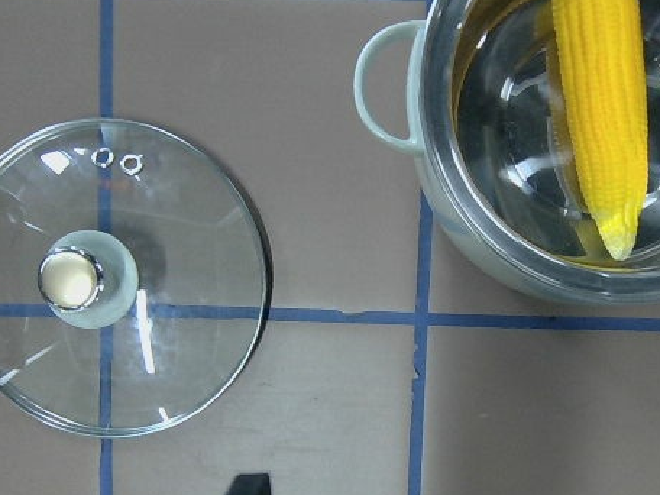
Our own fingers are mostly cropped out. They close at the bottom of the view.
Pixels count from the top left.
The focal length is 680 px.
The horizontal offset in the image from the tool tip to the corn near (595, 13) is 8.1 centimeters to the right.
The remaining forward travel before the fingers are even with the corn is 27.5 centimeters.
In image space, the end effector points at the corn after moving up.
